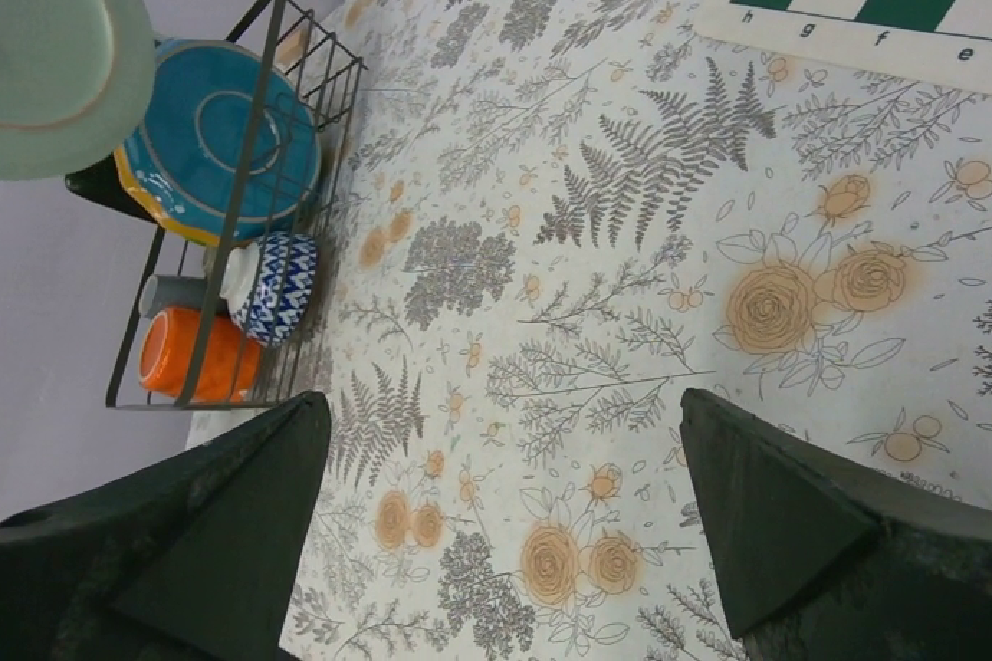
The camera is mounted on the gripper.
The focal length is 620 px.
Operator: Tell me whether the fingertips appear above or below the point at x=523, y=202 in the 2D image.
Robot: below
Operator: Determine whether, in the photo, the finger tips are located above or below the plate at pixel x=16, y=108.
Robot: below
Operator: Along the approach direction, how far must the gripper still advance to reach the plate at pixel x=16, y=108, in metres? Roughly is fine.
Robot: 0.27 m
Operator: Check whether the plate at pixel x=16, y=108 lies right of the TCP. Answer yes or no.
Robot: no
